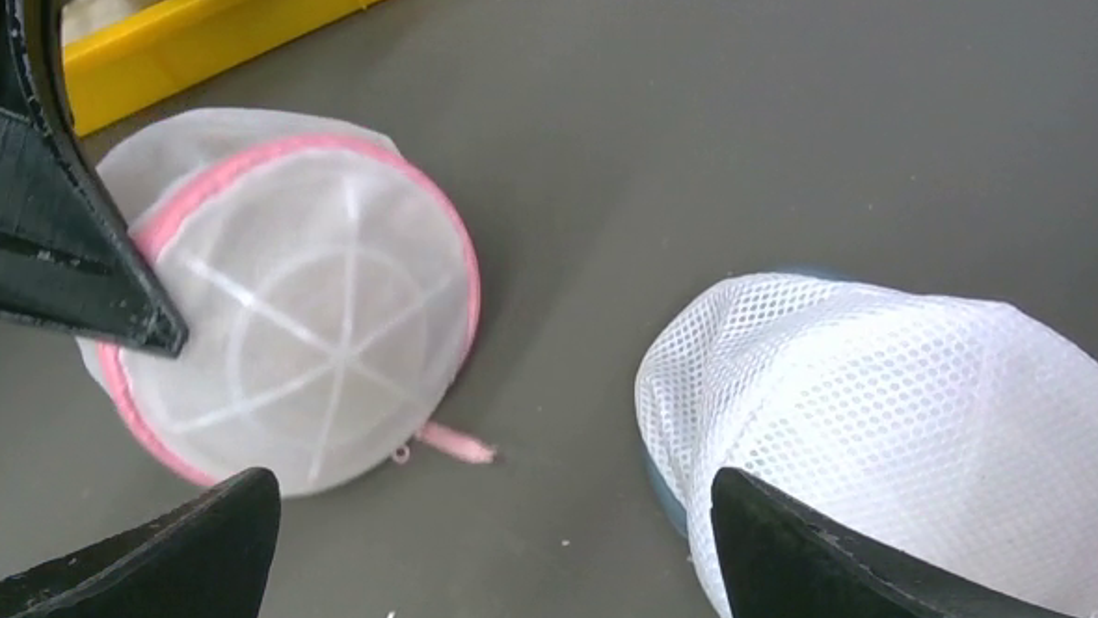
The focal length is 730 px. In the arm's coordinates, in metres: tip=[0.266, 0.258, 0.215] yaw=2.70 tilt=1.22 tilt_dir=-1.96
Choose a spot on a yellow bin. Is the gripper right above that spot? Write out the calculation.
Yellow bin: pixel (187, 38)
Where the gripper would land: (549, 577)
Offset right in the image ≈ -0.196 m
Offset up in the image ≈ 0.288 m
Image right, in the arm's axes = (cos(yaw), sin(yaw)) = (cos(2.70), sin(2.70)) = (-0.904, 0.427)
Image up, in the arm's axes = (-sin(yaw), cos(yaw)) = (-0.427, -0.904)
Move = offset right × image right + offset up × image up = -0.196 × (-0.904, 0.427) + 0.288 × (-0.427, -0.904) = (0.054, -0.344) m
New position = tip + move = (0.266, 0.258) + (0.054, -0.344) = (0.320, -0.086) m
Length of the move = √(0.054² + (-0.344)²) = 0.348 m
Lined up (within 0.02 m)? 0.348 ≥ 0.02, so no
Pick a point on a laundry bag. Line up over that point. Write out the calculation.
Laundry bag: pixel (315, 261)
Where the gripper would land: (549, 577)
Offset right in the image ≈ -0.082 m
Offset up in the image ≈ 0.108 m
Image right, in the arm's axes = (cos(yaw), sin(yaw)) = (cos(2.70), sin(2.70)) = (-0.904, 0.427)
Image up, in the arm's axes = (-sin(yaw), cos(yaw)) = (-0.427, -0.904)
Move = offset right × image right + offset up × image up = -0.082 × (-0.904, 0.427) + 0.108 × (-0.427, -0.904) = (0.028, -0.133) m
New position = tip + move = (0.266, 0.258) + (0.028, -0.133) = (0.294, 0.125) m
Length of the move = √(0.028² + (-0.133)²) = 0.136 m
Lined up before moving (within 0.02 m)? 0.136 ≥ 0.02, so no
